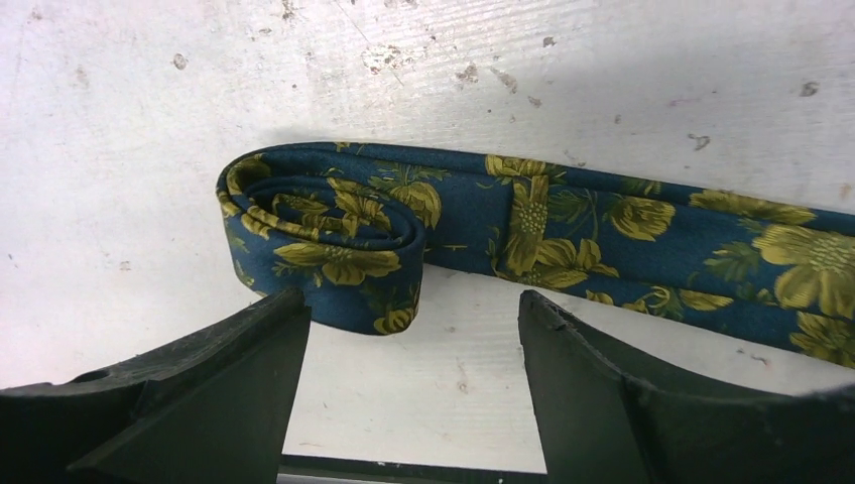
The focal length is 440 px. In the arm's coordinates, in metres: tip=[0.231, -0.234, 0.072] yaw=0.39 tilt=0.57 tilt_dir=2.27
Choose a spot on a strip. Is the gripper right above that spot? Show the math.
Strip: pixel (728, 262)
Where the gripper would land: (422, 273)
Offset right in the image ≈ 0.118 m
Offset up in the image ≈ 0.003 m
Image right, in the arm's axes = (cos(yaw), sin(yaw)) = (cos(0.39), sin(0.39)) = (0.925, 0.380)
Image up, in the arm's axes = (-sin(yaw), cos(yaw)) = (-0.380, 0.925)
Move = offset right × image right + offset up × image up = 0.118 × (0.925, 0.380) + 0.003 × (-0.380, 0.925) = (0.108, 0.048) m
Goal = tip + move = (0.231, -0.234) + (0.108, 0.048) = (0.339, -0.186) m
Distance to move = √(0.108² + 0.048²) = 0.118 m
Lined up (within 0.02 m)? 0.118 ≥ 0.02, so no
